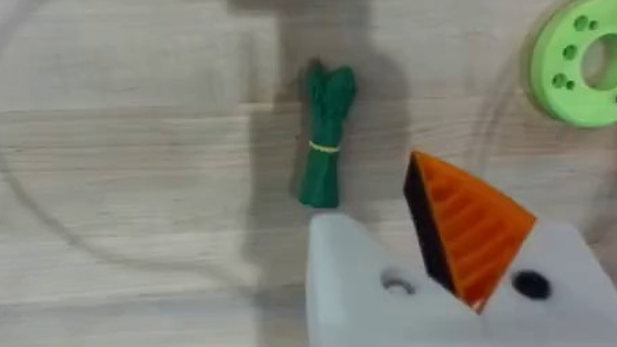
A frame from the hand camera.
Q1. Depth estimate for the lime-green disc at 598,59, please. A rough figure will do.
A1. 35 cm

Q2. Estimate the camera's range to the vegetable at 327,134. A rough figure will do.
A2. 33 cm

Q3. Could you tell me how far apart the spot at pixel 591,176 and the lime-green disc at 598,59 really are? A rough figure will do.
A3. 9 cm

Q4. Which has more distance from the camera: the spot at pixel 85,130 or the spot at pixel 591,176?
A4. The spot at pixel 591,176

